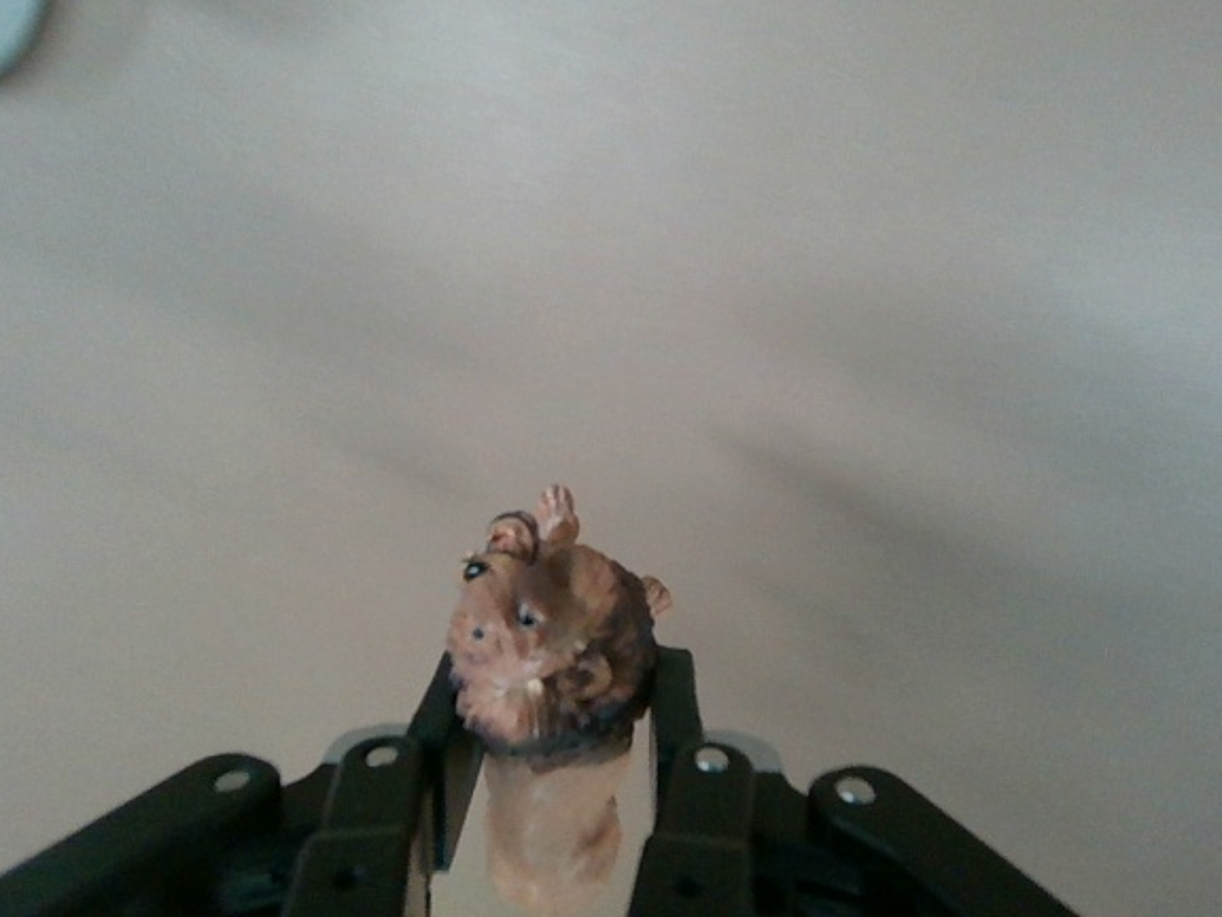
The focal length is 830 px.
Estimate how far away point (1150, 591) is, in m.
0.32
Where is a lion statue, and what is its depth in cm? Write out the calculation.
Pixel: (548, 671)
Edge pixels: (450, 681), (637, 720)
Span in the image = sqrt((637 - 450)^2 + (720 - 681)^2) = 191 px
Actual span: about 3.0 cm
Distance = focal length * actual span / span in the image = 830 * 3.0 / 191 = 13.0 cm
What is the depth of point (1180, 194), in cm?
28.7
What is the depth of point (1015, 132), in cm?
29.2
